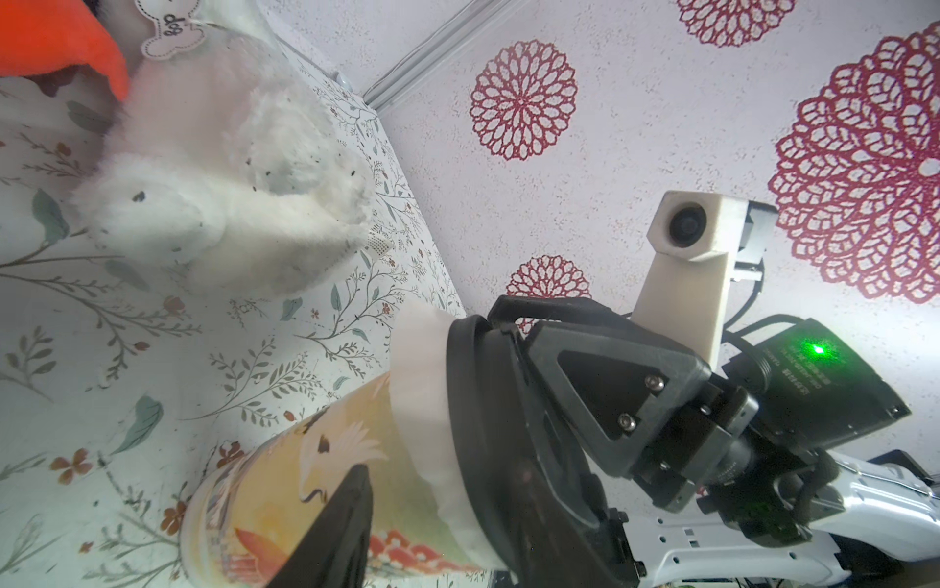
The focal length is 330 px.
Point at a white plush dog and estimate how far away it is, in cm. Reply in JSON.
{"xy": [226, 188], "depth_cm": 17.1}
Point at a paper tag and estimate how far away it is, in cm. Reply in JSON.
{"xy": [181, 35], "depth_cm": 18.7}
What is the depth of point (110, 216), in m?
0.143
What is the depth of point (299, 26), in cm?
49.9
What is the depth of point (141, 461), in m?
0.156
